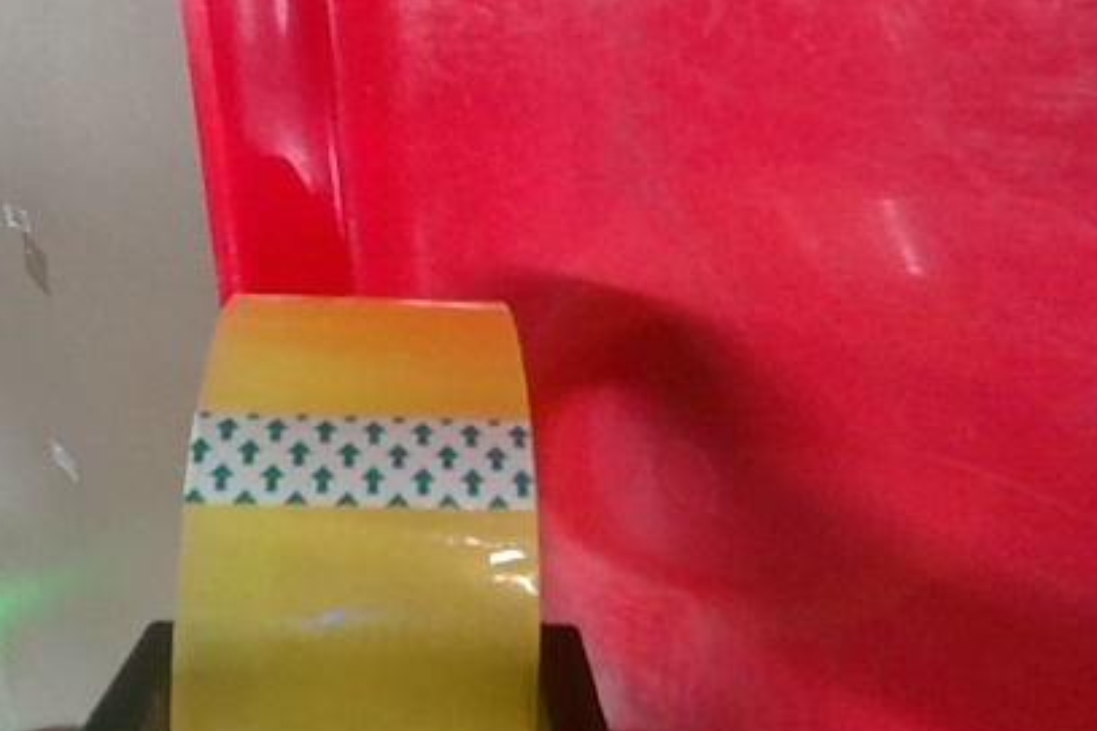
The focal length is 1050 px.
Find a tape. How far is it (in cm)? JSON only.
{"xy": [357, 594], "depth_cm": 13.0}
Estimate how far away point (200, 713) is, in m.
0.128
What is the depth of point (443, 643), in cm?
12.9
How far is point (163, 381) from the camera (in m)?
0.410
